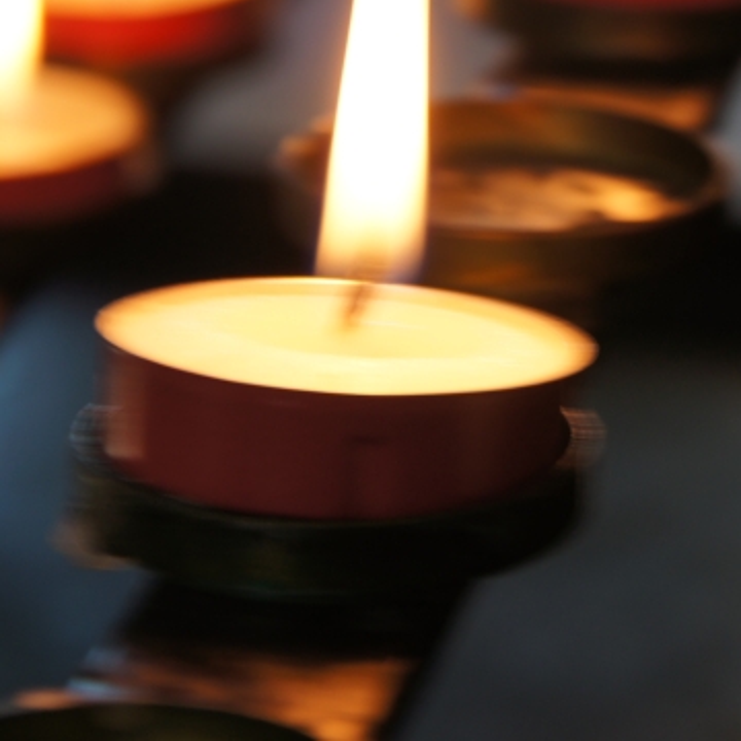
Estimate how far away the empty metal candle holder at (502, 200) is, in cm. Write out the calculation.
Endpoints: (285, 140), (691, 250)
True size ≈ 4.7 cm
Size in the image = √((691 − 285)² + (250 − 140)²) = 421 px
Focal length ≈ 6980 px
Distance = focal length × true size ÷ size in the image = 6980 × 4.7 ÷ 421 = 77.9 cm
